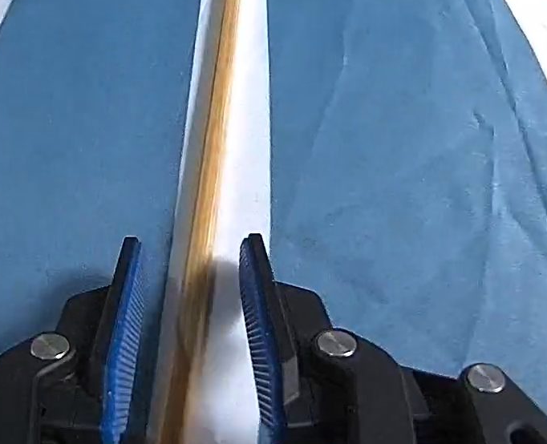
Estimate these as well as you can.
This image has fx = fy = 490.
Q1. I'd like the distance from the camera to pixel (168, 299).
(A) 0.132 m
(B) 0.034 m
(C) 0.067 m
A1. A

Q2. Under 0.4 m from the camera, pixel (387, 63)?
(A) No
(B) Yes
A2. B

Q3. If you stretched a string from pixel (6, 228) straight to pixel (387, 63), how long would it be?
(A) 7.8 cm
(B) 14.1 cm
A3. B

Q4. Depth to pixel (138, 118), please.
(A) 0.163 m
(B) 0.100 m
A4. A

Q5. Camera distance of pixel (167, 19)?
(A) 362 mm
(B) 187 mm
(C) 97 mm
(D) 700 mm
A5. B

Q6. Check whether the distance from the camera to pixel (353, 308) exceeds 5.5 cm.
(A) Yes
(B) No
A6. A

